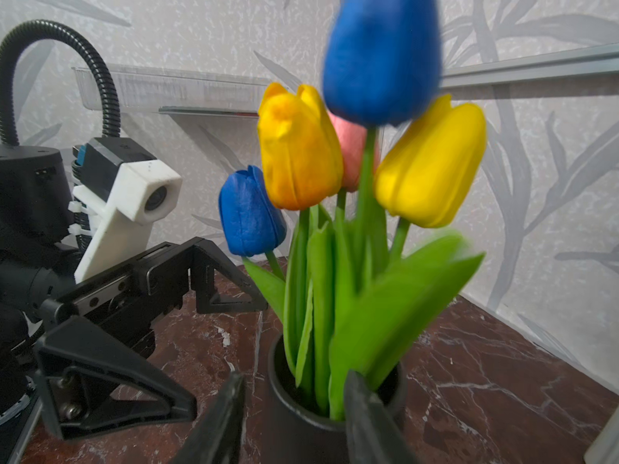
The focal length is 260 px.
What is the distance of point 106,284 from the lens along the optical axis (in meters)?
0.17

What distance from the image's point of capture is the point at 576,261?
1.425 feet

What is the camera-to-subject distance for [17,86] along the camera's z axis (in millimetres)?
430

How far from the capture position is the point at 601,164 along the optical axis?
398 mm

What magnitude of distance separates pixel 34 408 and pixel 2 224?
293 millimetres

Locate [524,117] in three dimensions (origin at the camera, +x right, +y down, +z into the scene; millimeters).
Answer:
(360, -180, 466)

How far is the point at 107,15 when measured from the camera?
0.45 m

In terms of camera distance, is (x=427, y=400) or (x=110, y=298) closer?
(x=110, y=298)

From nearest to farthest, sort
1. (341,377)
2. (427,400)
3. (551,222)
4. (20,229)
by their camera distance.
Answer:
1. (341,377)
2. (20,229)
3. (427,400)
4. (551,222)

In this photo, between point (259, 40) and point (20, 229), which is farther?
point (259, 40)

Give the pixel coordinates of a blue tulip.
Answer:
(382, 60)

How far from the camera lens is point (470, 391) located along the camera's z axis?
1.213 feet

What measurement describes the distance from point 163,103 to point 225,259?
1.496ft

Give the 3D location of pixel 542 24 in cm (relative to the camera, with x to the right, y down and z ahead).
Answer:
(35.6, -29.8, 43.0)

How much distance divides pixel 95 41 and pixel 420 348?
0.76 metres

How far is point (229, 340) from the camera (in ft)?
1.39

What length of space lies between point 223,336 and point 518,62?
0.62 m

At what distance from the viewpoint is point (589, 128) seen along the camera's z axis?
40.3cm
